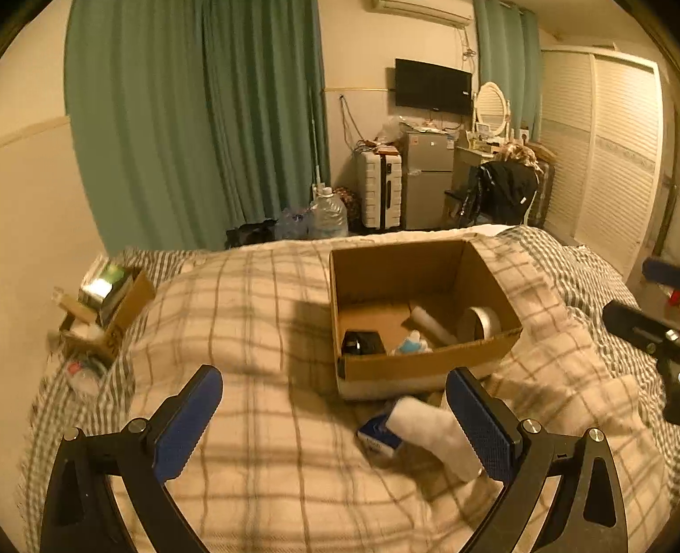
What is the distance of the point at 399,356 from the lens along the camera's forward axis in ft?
0.81

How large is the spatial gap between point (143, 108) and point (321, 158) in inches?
60.05

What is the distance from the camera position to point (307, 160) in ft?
7.04

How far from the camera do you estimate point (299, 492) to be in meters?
0.18

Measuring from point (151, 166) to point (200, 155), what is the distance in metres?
0.72

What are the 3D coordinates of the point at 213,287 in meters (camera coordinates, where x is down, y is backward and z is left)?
(0.016, -0.386, 0.194)

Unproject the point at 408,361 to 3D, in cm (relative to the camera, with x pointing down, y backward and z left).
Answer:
(8.2, -25.1, -6.7)

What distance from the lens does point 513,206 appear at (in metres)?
1.23

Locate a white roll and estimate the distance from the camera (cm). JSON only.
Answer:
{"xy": [479, 324], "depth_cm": 30.9}

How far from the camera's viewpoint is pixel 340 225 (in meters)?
1.78

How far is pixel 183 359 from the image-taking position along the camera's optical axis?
282mm

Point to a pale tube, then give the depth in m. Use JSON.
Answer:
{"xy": [433, 327], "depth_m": 0.384}

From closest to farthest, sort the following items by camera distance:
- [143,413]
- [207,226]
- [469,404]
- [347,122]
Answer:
[469,404] < [143,413] < [207,226] < [347,122]

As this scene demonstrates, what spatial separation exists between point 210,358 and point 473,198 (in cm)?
149.8

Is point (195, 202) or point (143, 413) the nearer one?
point (143, 413)

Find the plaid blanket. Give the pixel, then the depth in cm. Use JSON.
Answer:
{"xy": [265, 324], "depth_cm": 35.2}

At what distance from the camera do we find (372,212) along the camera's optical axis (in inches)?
78.63

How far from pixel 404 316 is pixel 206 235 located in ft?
5.45

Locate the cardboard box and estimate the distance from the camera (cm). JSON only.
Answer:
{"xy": [415, 369], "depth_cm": 26.0}

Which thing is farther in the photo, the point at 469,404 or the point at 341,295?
the point at 341,295

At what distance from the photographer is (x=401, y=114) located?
6.395ft
